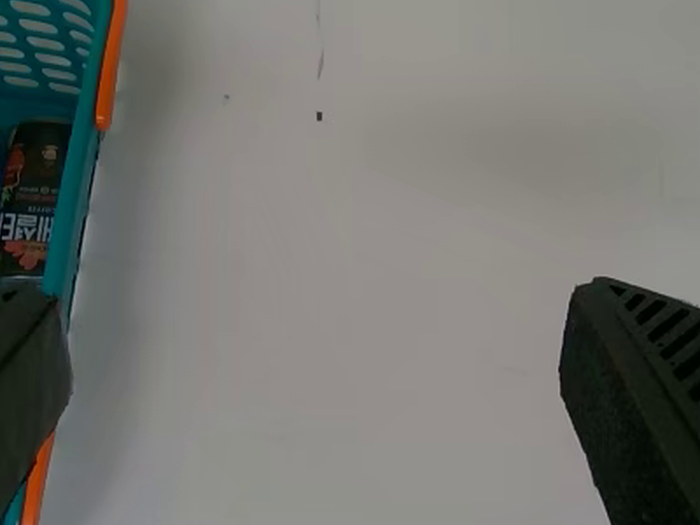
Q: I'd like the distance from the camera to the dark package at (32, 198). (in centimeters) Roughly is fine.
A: 46 centimeters or so.
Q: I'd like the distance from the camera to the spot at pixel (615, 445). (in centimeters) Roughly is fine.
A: 9 centimeters or so.
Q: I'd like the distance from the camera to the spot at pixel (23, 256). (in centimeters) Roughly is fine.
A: 45 centimeters or so.
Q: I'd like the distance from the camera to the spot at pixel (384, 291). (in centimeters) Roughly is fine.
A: 41 centimeters or so.
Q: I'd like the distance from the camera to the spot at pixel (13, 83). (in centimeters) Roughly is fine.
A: 52 centimeters or so.
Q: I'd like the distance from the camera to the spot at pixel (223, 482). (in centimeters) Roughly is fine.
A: 37 centimeters or so.
